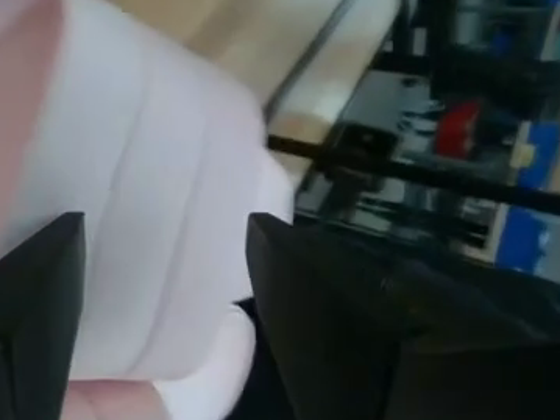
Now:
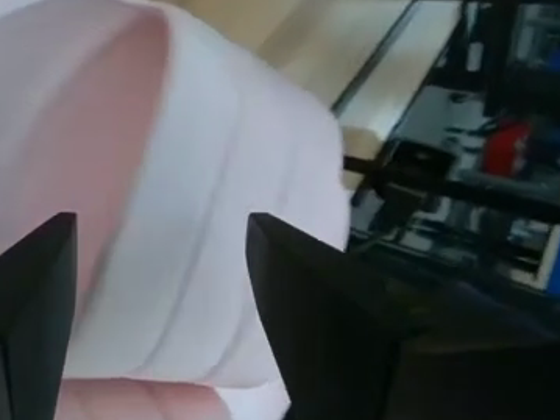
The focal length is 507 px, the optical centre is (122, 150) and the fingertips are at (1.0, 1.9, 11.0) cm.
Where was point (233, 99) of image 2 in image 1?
[136, 80]
